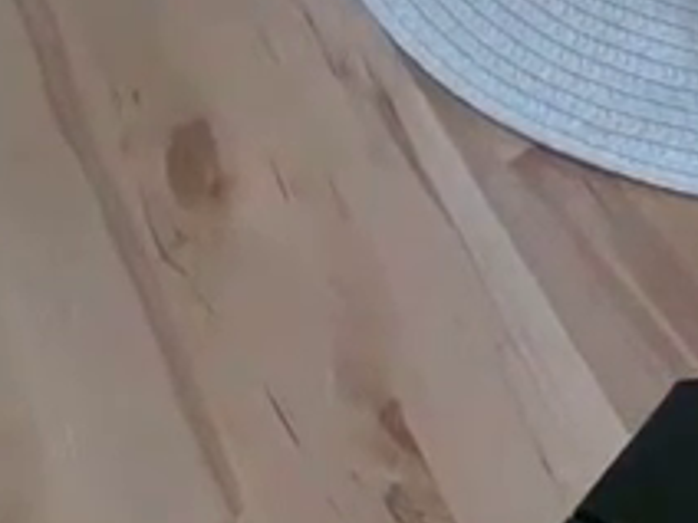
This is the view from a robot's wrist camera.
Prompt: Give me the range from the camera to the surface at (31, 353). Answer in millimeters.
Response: 321

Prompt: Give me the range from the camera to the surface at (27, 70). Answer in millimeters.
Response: 367

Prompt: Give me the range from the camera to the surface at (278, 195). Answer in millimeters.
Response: 304

